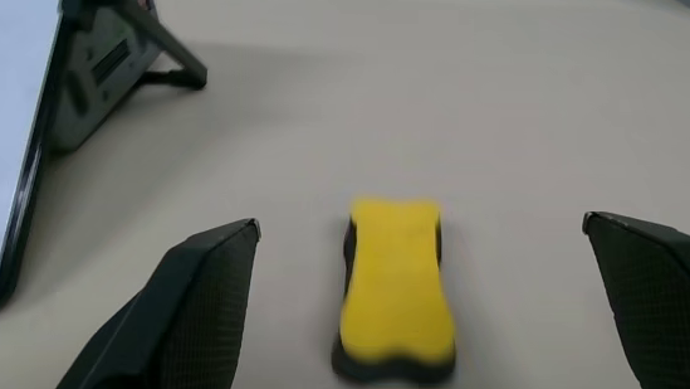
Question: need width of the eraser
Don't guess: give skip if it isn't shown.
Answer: 1.3 in.

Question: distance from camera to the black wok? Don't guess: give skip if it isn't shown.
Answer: skip

